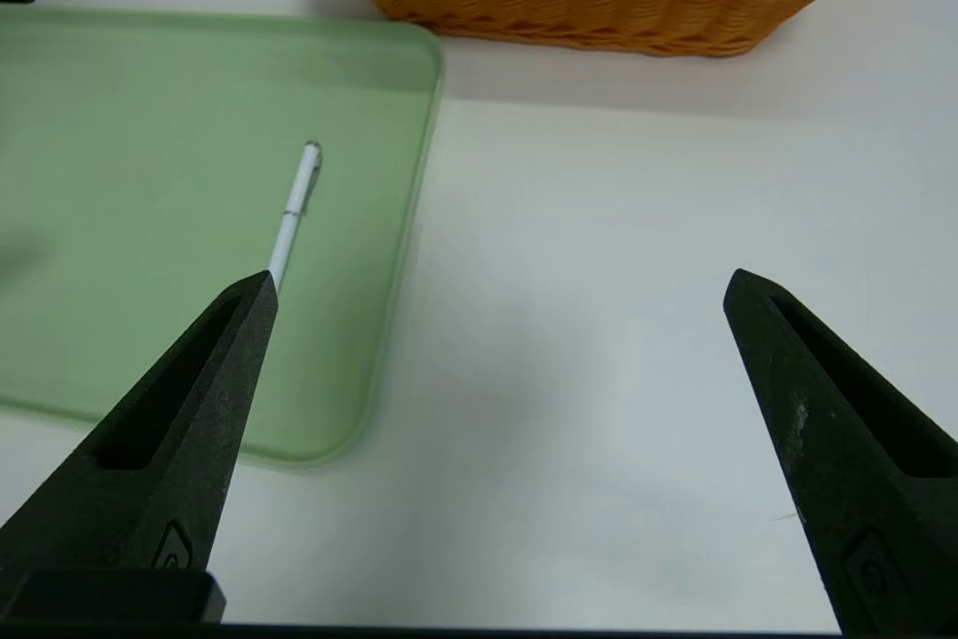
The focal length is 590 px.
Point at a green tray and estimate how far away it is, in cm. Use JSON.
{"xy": [85, 136], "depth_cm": 37.9}
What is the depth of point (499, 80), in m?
0.356
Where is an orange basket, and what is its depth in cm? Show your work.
Pixel: (659, 18)
Opposite edges: (393, 19), (786, 19)
Apparent span = 786 - 393 = 393 px
True span ≈ 21.9 cm
Depth = focal length · true span / apparent span = 590 · 21.9 / 393 = 32.9 cm
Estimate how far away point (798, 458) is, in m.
0.091
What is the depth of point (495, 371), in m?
0.298
